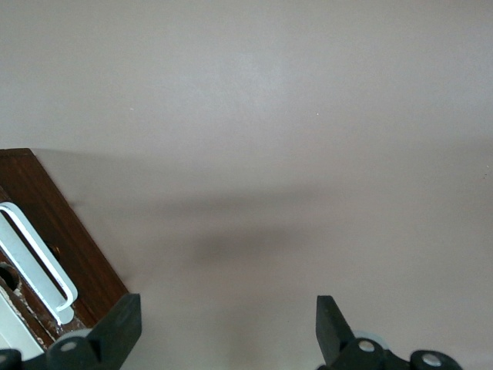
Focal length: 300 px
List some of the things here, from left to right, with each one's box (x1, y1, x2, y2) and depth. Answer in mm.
1. white metal handle: [0, 202, 78, 324], 391 mm
2. dark brown wooden board: [0, 149, 128, 348], 479 mm

